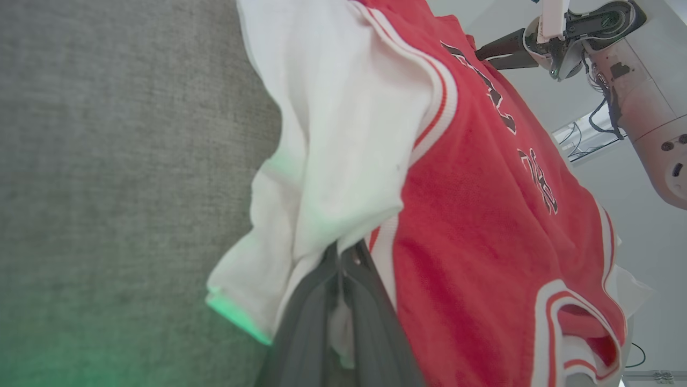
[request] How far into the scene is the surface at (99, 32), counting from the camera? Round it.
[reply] 6 cm.
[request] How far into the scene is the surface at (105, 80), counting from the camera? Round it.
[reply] 5 cm.
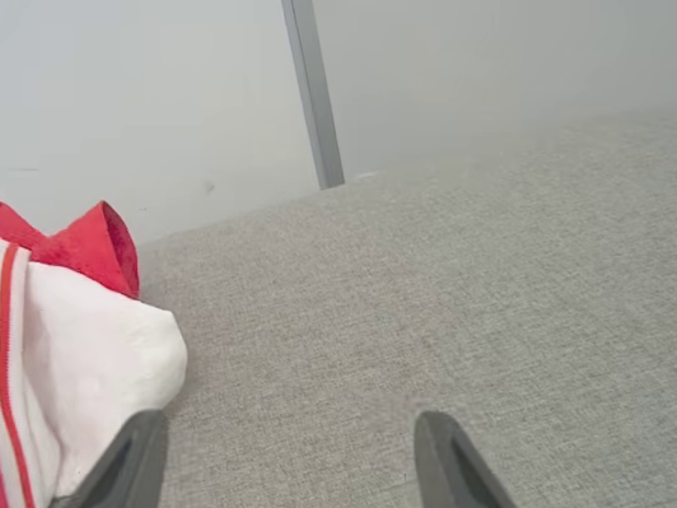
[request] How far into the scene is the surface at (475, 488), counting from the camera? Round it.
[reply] 9 cm.
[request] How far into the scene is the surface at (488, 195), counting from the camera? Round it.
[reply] 34 cm.
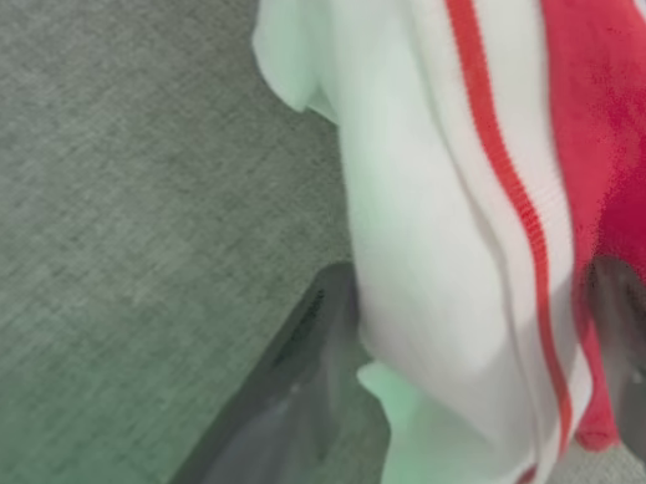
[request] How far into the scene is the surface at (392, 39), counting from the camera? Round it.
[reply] 8 cm.
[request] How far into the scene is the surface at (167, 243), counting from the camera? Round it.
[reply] 12 cm.
